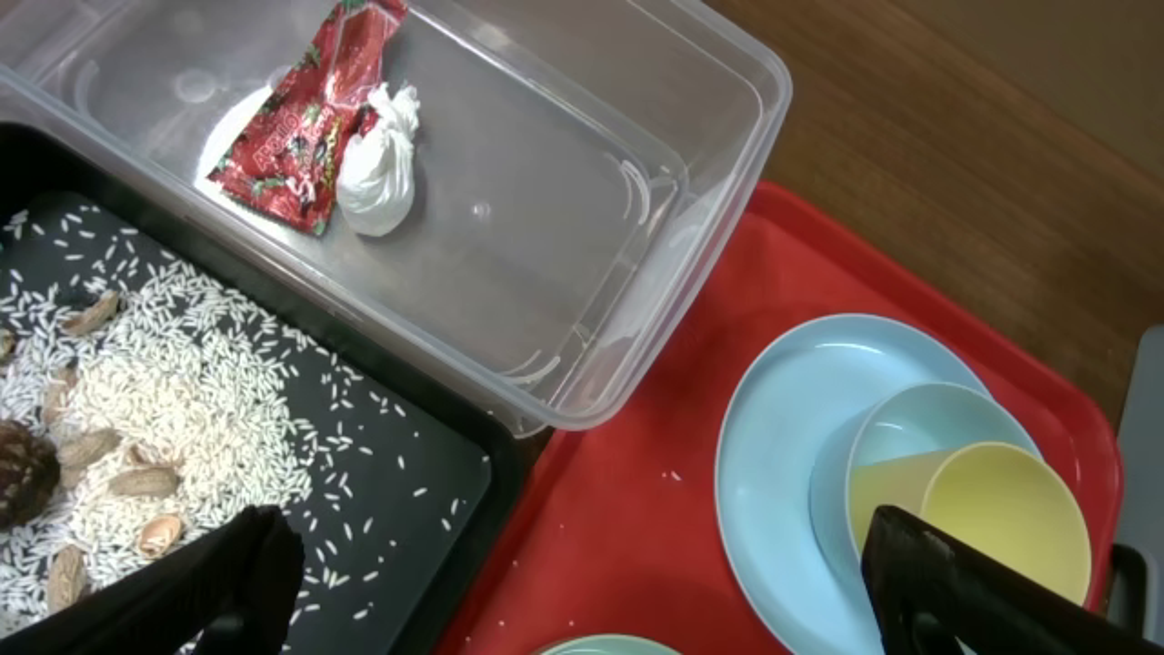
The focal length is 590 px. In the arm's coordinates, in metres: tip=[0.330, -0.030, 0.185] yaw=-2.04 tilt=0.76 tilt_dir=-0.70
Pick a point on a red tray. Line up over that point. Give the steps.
Red tray: pixel (608, 563)
Going straight down, the gripper lands at: (493, 511)
Gap right in the image ≈ 0.057 m
Gap up in the image ≈ -0.024 m
Image right, in the arm's axes = (cos(yaw), sin(yaw)) = (cos(-2.04), sin(-2.04)) = (-0.452, -0.892)
Image up, in the arm's axes = (-sin(yaw), cos(yaw)) = (0.892, -0.452)
Move = gap right × image right + gap up × image up = 0.057 × (-0.452, -0.892) + (-0.024) × (0.892, -0.452) = (-0.047, -0.040) m
New position = tip + move = (0.330, -0.030) + (-0.047, -0.040) = (0.283, -0.070) m
Distance to move = √((-0.047)² + (-0.040)²) = 0.062 m
Already lined up (within 0.02 m)? 0.062 ≥ 0.02, so no
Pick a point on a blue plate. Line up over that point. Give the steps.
Blue plate: pixel (850, 357)
Going straight down, the gripper lands at: (493, 511)
Gap right in the image ≈ 0.196 m
Gap up in the image ≈ 0.084 m
Image right, in the arm's axes = (cos(yaw), sin(yaw)) = (cos(-2.04), sin(-2.04)) = (-0.452, -0.892)
Image up, in the arm's axes = (-sin(yaw), cos(yaw)) = (0.892, -0.452)
Move = gap right × image right + gap up × image up = 0.196 × (-0.452, -0.892) + 0.084 × (0.892, -0.452) = (-0.014, -0.213) m
New position = tip + move = (0.330, -0.030) + (-0.014, -0.213) = (0.316, -0.243) m
Distance to move = √((-0.014)² + (-0.213)²) = 0.213 m
Already lined up (within 0.02 m)? 0.213 ≥ 0.02, so no
